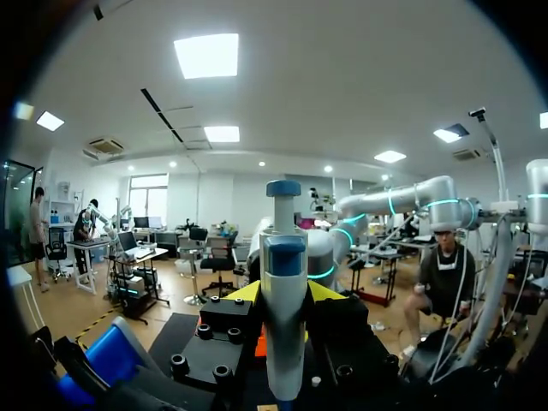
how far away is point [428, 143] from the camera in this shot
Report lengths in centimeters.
Roughly 259.7 centimeters.
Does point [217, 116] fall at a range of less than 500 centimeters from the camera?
yes
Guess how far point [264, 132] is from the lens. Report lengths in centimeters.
About 296.6 centimeters from the camera.
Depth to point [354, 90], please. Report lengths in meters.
Around 1.682 meters.
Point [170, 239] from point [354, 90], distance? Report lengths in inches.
Roughly 213.1 inches.
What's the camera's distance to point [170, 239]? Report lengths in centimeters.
The depth is 449.7 centimeters.
